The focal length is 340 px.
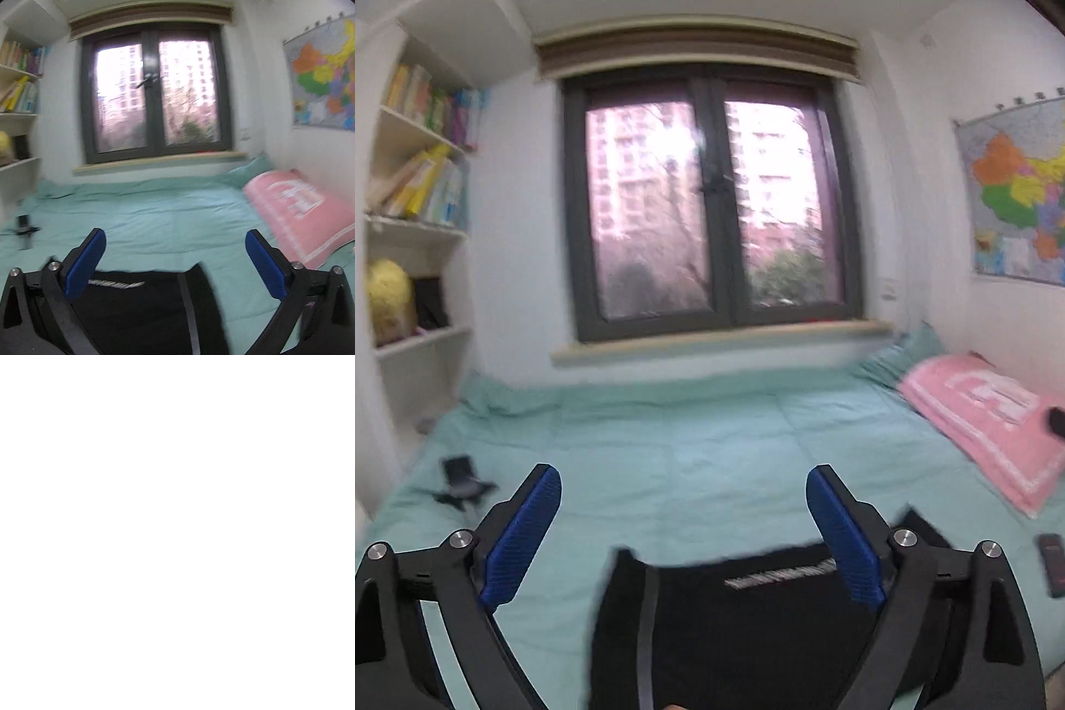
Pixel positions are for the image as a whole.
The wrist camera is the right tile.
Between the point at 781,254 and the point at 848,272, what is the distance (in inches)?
12.31

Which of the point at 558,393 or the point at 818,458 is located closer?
the point at 818,458

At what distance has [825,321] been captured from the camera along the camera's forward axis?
1441 mm

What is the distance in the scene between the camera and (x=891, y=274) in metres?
1.304

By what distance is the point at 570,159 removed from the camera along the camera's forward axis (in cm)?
111.7

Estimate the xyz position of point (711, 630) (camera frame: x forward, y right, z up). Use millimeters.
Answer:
(380, 10, -408)

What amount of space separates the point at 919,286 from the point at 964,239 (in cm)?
31.1

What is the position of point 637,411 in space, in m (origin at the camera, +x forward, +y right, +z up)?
(1.215, -0.268, -0.210)

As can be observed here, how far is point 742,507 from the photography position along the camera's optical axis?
0.742 metres

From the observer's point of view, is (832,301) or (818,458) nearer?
(818,458)

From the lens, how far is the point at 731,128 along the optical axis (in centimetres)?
122.3

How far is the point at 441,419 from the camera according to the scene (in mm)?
1012

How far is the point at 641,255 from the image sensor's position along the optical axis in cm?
131.7

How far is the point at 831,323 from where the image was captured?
1387 mm

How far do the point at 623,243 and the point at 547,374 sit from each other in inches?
24.16

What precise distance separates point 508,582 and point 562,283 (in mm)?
1304

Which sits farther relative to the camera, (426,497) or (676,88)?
(676,88)
